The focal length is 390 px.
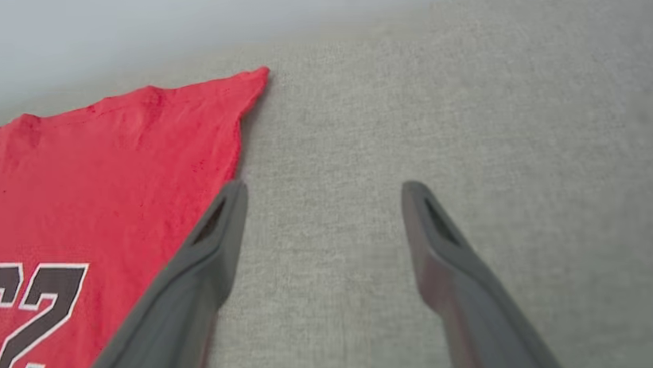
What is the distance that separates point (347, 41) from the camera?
0.970 feet

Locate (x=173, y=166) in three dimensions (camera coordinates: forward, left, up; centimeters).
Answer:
(26.0, 10.4, 1.2)

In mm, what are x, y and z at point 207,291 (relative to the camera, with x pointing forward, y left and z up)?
(78, 24, -21)

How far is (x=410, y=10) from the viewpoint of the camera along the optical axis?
29.9cm

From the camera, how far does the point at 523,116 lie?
21.5 centimetres

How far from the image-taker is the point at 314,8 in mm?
475

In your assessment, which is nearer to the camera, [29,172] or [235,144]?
[235,144]

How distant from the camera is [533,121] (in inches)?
8.36

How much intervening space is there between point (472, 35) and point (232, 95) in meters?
0.174

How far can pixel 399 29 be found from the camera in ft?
0.942

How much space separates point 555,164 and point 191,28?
18.28 inches

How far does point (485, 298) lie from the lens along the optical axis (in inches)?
2.86

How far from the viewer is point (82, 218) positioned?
25.8cm

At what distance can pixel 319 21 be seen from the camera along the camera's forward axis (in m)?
0.490

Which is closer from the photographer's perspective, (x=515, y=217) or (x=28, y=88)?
(x=515, y=217)

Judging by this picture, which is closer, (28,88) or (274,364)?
(274,364)

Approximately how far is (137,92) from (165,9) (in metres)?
0.225

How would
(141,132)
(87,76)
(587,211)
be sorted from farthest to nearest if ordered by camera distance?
(87,76)
(141,132)
(587,211)

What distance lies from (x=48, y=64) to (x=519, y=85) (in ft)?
2.054

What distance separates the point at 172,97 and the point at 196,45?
0.830 ft

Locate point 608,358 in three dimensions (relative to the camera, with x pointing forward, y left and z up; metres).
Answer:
(0.152, -0.110, -0.068)

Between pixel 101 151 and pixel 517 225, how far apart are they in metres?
0.286

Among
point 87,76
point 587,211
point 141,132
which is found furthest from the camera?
point 87,76
